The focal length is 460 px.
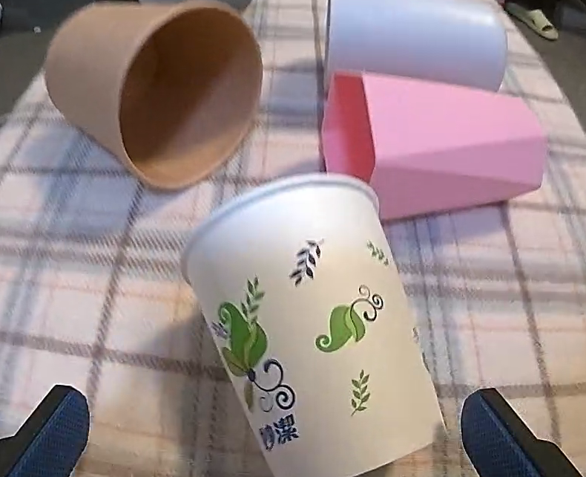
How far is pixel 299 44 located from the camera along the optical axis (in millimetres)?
307

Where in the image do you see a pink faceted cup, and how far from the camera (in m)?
(438,140), 0.169 m

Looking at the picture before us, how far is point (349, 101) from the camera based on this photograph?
0.186m

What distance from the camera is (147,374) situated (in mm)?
164

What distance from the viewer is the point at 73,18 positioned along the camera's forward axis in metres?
0.200

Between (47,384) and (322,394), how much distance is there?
0.388 feet

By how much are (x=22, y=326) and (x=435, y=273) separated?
18.3 cm

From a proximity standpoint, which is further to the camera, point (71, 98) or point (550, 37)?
point (550, 37)

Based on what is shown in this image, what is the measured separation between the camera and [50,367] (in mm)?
162

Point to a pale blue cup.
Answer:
(412,35)

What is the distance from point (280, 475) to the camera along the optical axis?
114 mm

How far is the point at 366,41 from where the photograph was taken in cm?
22.0

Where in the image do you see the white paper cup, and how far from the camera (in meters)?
[316, 339], 0.113 meters

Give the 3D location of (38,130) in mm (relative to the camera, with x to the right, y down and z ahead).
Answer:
(-159, -70, 251)

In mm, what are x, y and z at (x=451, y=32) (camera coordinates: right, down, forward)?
(85, -111, 217)

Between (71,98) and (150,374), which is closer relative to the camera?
(150,374)

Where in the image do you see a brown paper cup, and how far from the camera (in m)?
(161,91), 0.256 m

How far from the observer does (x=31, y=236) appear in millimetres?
202

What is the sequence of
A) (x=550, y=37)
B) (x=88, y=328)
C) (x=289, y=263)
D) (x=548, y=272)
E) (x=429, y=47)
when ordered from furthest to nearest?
(x=550, y=37) → (x=429, y=47) → (x=548, y=272) → (x=88, y=328) → (x=289, y=263)

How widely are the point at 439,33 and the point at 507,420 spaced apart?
0.654ft

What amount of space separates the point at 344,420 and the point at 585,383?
0.420 ft
